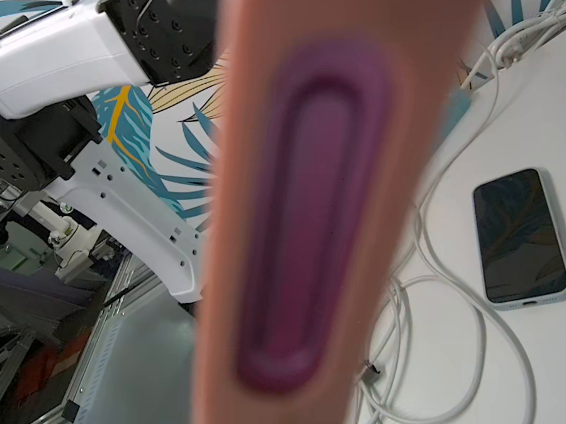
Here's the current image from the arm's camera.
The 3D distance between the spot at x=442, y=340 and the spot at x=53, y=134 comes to 0.413 m.
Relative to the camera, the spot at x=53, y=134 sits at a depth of 0.379 m.
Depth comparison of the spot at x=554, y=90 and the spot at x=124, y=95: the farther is the spot at x=124, y=95.
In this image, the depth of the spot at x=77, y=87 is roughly 0.327 m.
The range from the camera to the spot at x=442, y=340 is 0.438 m.
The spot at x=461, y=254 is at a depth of 0.481 m.
